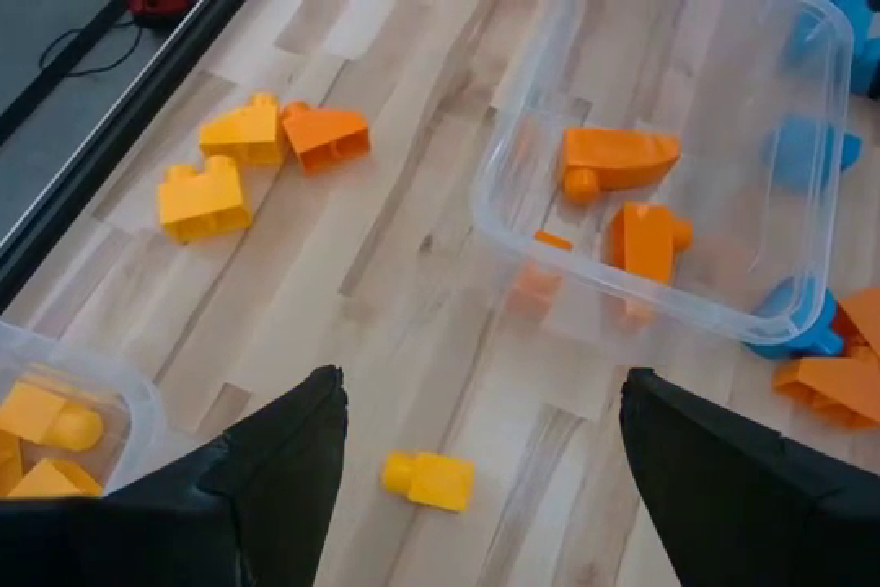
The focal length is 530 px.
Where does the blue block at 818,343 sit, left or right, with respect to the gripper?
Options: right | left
right
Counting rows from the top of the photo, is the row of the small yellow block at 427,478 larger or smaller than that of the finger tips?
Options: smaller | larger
larger
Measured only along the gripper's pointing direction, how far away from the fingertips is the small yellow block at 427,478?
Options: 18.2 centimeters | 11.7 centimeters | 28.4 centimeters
18.2 centimeters
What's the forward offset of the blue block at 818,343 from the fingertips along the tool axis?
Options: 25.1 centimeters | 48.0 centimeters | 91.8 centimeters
25.1 centimeters
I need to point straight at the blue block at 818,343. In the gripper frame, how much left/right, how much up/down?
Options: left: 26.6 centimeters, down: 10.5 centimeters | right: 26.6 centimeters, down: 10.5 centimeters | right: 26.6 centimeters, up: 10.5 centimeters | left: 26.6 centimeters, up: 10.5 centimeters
right: 26.6 centimeters, down: 10.5 centimeters
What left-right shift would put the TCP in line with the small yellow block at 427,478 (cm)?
left: 1.7 centimeters
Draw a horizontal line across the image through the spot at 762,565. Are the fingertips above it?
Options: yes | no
yes
